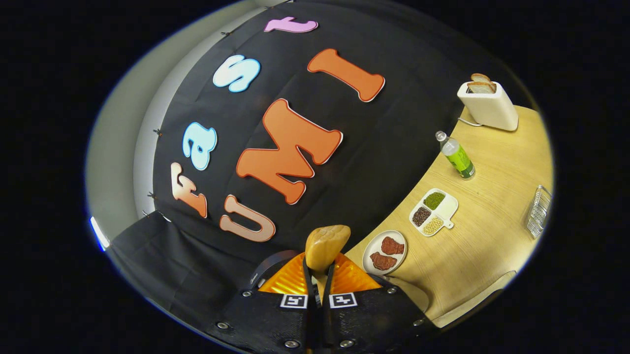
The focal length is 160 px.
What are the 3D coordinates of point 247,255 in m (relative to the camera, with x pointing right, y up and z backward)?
(-0.434, -0.537, -0.813)

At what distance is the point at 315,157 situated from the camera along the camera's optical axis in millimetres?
563

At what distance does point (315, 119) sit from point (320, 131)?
0.053 m

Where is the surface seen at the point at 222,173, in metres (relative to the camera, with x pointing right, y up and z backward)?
(-0.411, 0.033, -0.598)

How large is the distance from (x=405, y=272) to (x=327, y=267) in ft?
1.456

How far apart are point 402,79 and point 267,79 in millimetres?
528

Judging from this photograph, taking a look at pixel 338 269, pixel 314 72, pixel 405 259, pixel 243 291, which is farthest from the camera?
pixel 314 72

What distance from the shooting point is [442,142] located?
309 millimetres

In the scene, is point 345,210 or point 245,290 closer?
point 245,290

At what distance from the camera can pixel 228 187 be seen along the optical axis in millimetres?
619

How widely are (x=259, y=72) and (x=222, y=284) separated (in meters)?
1.191

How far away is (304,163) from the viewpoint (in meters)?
0.570

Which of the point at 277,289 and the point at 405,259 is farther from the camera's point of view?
the point at 405,259

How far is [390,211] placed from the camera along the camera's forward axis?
65.2cm

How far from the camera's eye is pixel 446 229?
323 millimetres

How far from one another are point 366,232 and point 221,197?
28.48 inches

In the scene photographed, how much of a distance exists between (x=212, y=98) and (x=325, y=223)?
0.811 metres

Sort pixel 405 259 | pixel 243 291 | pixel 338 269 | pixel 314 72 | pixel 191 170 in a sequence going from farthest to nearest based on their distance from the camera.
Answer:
pixel 191 170, pixel 314 72, pixel 405 259, pixel 338 269, pixel 243 291

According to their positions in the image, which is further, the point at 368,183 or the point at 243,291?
the point at 368,183

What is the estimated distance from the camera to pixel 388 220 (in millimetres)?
623

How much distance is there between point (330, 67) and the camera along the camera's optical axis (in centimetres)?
43.3

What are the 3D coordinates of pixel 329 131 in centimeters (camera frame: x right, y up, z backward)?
(4.4, 19.6, -52.8)

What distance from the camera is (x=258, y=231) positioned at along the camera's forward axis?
2.406 ft
